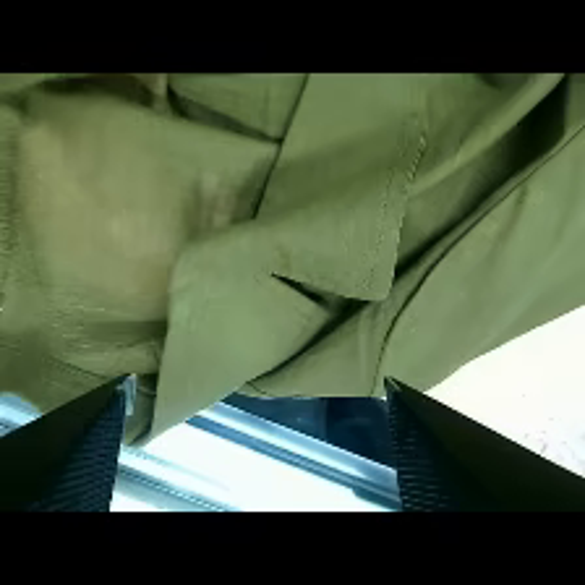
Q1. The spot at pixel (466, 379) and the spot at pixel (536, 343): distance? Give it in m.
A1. approximately 0.037 m

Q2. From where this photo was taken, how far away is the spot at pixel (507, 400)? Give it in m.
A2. approximately 0.299 m

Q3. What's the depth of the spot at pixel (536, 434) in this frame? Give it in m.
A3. approximately 0.303 m

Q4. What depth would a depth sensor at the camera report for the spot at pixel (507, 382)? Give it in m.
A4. approximately 0.296 m

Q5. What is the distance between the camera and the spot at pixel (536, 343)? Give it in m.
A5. approximately 0.290 m

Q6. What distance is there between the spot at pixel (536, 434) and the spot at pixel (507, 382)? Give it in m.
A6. approximately 0.033 m

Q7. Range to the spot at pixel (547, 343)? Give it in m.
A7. approximately 0.289 m

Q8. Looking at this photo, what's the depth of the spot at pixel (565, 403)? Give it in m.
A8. approximately 0.297 m

